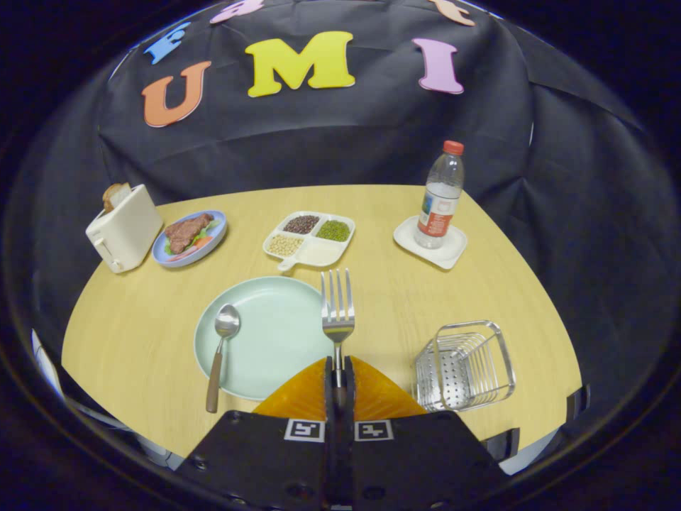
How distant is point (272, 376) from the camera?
0.23 m

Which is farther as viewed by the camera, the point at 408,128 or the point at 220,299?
the point at 408,128

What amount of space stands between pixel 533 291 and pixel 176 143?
3.886 ft

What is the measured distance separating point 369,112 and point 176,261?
745 mm

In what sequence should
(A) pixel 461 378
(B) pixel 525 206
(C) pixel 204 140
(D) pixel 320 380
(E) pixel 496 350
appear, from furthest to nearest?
(B) pixel 525 206, (C) pixel 204 140, (E) pixel 496 350, (A) pixel 461 378, (D) pixel 320 380

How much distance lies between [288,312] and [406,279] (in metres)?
0.20

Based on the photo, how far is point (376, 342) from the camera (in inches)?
10.96

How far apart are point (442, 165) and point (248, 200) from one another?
0.54 meters

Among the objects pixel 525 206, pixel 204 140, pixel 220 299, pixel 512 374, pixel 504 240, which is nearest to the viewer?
pixel 512 374

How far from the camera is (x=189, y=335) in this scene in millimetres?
279

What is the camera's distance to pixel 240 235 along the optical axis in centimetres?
48.8

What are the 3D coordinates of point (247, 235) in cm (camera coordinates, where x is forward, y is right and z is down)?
(48.7, -21.0, -5.1)

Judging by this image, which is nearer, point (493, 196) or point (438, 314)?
point (438, 314)

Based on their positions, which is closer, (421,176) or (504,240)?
(504,240)

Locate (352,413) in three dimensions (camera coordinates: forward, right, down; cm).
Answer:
(7.1, 0.4, 7.4)

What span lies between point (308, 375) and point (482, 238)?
1.610 ft

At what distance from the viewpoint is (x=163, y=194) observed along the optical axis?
728 mm

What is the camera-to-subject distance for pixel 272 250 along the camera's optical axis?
0.42m

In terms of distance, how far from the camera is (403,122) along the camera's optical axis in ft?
2.09

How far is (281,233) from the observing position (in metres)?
0.46

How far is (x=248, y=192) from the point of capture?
0.68 meters

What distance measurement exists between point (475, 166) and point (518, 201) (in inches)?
10.80

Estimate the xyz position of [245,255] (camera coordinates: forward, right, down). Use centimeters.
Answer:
(43.3, -19.1, -0.2)
